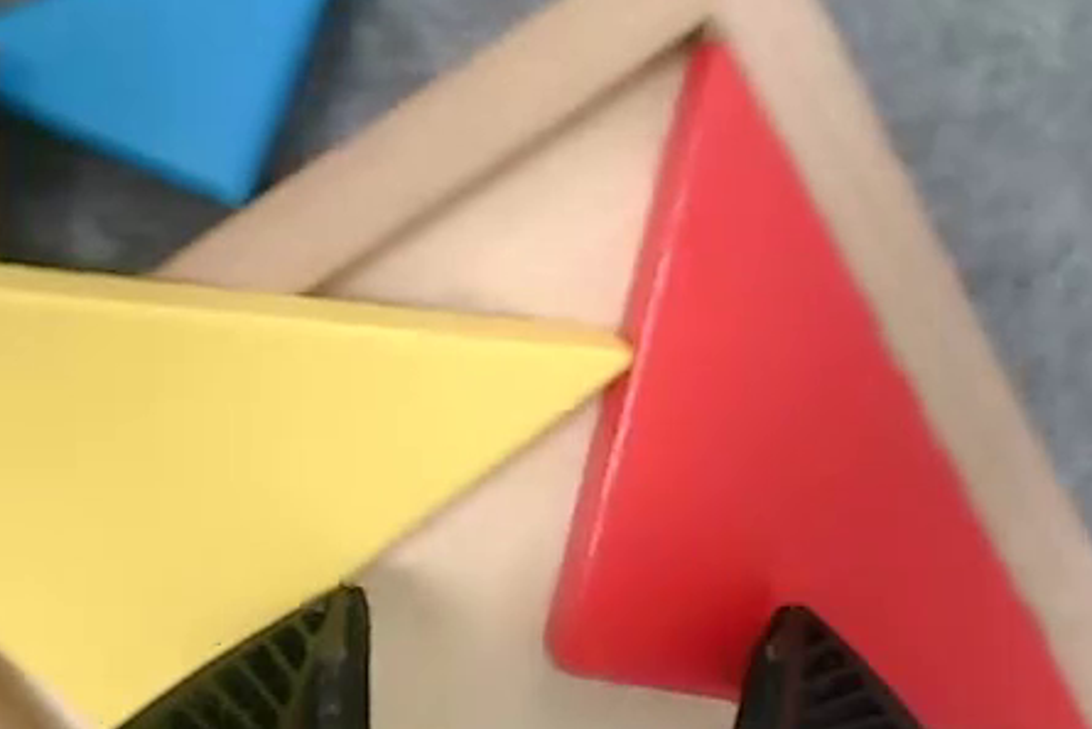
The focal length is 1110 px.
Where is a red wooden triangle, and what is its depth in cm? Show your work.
Pixel: (769, 472)
Opposite edges: (561, 578), (910, 393)
Span in pixels = sqrt((910 - 561)^2 + (578 - 393)^2) = 395 px
Actual span ≈ 4.4 cm
Depth = focal length * actual span / span in pixels = 1110 * 4.4 / 395 = 12.4 cm
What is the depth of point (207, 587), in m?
0.120
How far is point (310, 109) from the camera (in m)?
0.119
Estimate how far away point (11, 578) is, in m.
0.115
